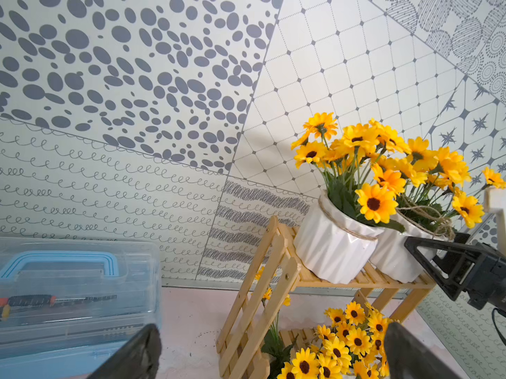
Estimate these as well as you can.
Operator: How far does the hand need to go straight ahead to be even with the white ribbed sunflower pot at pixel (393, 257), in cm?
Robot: 20.1 cm.
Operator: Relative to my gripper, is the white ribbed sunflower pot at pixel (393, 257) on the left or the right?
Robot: Right.
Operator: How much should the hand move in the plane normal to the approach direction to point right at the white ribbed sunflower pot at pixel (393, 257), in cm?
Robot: Right 17.0 cm, down 12.4 cm.
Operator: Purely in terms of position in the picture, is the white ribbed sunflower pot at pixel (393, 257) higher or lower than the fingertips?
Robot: Higher.
